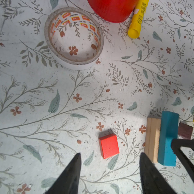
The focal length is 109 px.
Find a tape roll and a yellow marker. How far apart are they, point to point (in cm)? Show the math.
Tape roll: pixel (73, 38), depth ~ 19.7 cm
Yellow marker: pixel (137, 20), depth ~ 22.3 cm
Offset in the image plane ~ 12.9 cm
Depth offset = 22.3 - 19.7 = 2.6 cm
Straight-line distance = sqrt(offset in the image plane**2 + depth offset**2) = sqrt(12.9**2 + 2.6**2) = 13.2 cm
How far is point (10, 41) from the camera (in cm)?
16.3
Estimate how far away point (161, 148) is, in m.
0.198
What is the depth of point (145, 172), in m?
0.079
